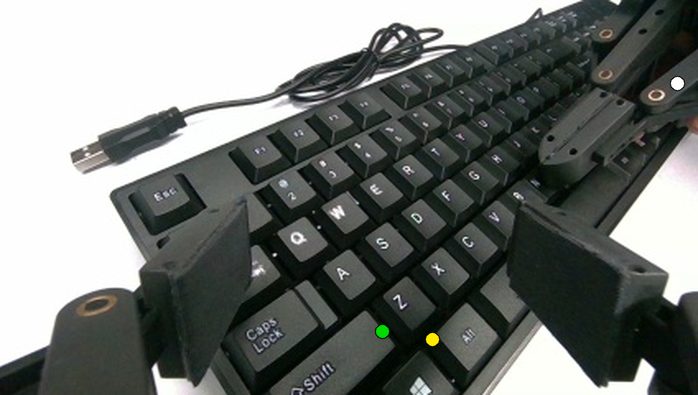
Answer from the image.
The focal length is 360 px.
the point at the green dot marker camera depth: 11.0 cm
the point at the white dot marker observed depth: 14.4 cm
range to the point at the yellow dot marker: 11.1 cm
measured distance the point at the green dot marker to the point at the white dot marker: 15.5 cm
